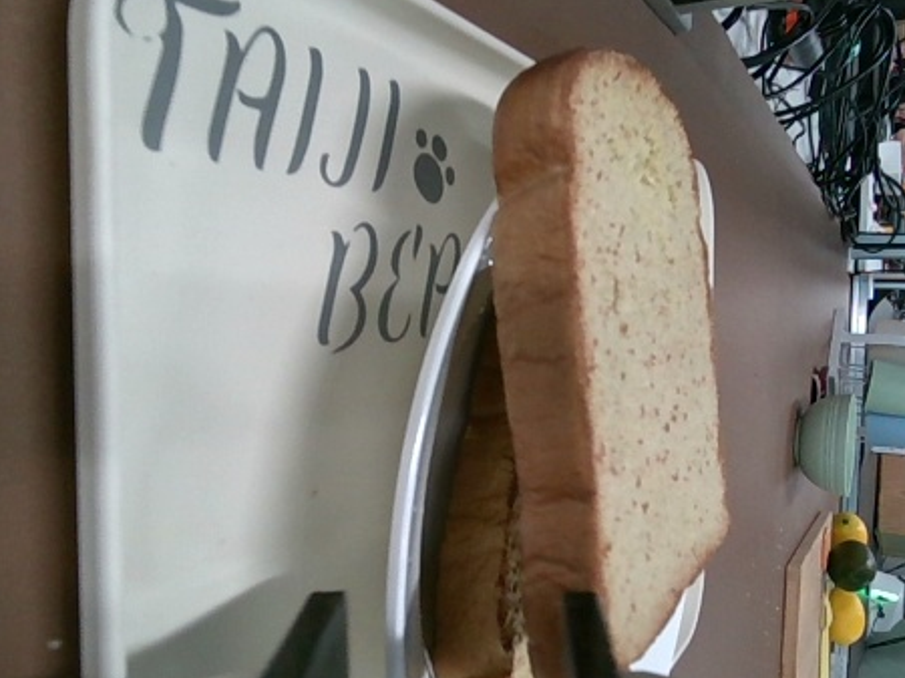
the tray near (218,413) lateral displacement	1.8in left
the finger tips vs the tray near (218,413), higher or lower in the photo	lower
